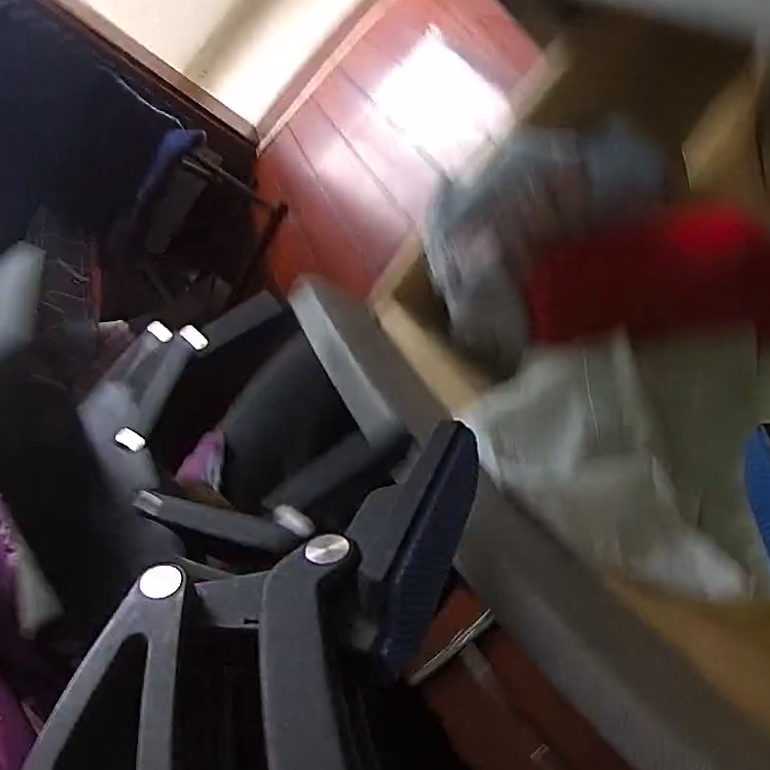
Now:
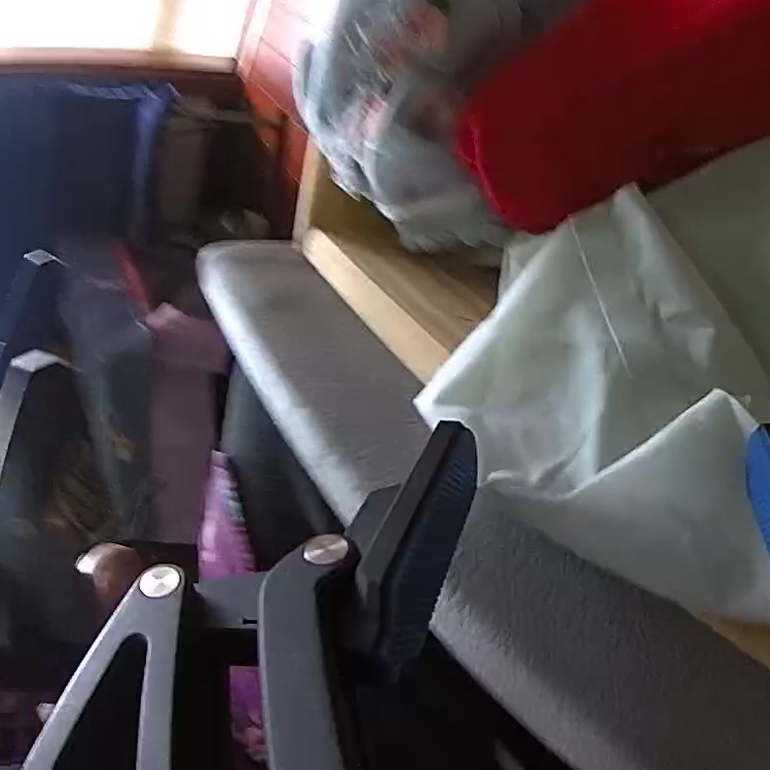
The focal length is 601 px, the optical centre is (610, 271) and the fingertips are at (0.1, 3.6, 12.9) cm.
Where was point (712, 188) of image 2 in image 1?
[668, 352]
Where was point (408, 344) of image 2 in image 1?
[444, 389]
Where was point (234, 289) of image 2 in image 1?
[330, 316]
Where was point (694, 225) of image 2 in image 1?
[651, 370]
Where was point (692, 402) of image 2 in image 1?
[631, 459]
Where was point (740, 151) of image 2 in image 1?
[693, 329]
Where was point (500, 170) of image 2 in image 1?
[552, 302]
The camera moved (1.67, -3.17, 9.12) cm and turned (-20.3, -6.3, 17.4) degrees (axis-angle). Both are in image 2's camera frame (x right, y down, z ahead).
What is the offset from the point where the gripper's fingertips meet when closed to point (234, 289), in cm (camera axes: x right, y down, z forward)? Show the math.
Match in image 1: (330, 316)
Lens distortion: too large to triangulate
Depth ≈ 17.1 cm
Right of the camera ≈ -12.5 cm
Down from the camera ≈ 0.6 cm
Offset = (right, down, depth) - fingertips = (-12.5, 0.6, 17.1) - (0.1, 3.6, 12.9) = (-12.6, -3.0, 4.2) cm
Between the fingers? no
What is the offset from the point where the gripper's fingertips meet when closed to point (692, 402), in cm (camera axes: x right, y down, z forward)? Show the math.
Match in image 1: (631, 459)
Lens distortion: too large to triangulate
Depth ≈ 11.6 cm
Right of the camera = (x - centre x) · depth / focal length = (692 - 610) · 11.6 / 601 = 1.6 cm
Down from the camera = (y - centre y) · depth / focal length = (402 - 271) · 11.6 / 601 = 2.5 cm
Offset = (right, down, depth) - fingertips = (1.6, 2.5, 11.6) - (0.1, 3.6, 12.9) = (1.5, -1.1, -1.3) cm
Between the fingers? maybe
